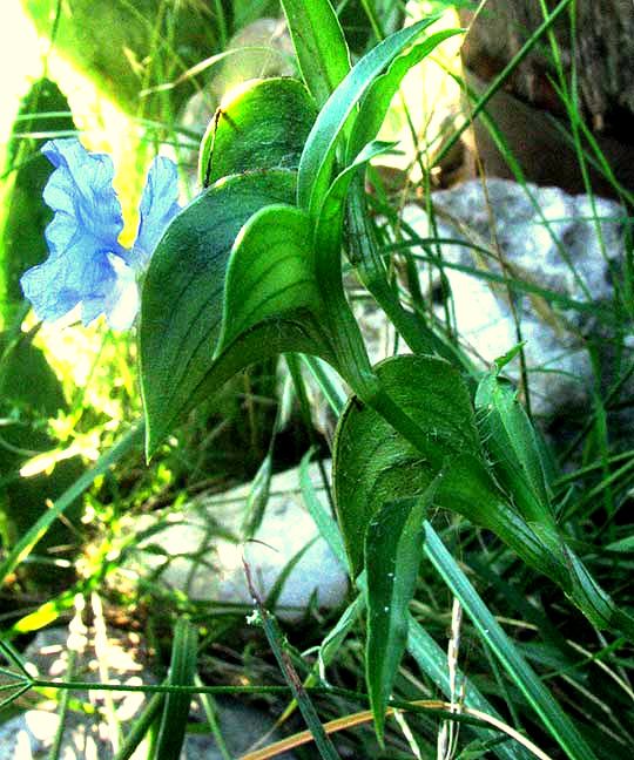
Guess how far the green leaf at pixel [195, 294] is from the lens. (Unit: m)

0.23 m.

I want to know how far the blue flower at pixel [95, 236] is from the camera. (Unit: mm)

248 mm.

